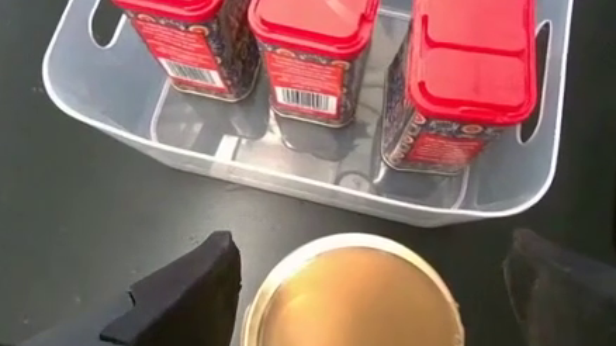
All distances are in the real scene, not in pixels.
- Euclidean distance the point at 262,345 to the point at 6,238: 192 millimeters
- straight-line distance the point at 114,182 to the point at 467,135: 183 millimeters
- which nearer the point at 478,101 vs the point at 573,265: The point at 573,265
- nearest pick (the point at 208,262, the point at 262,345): The point at 208,262
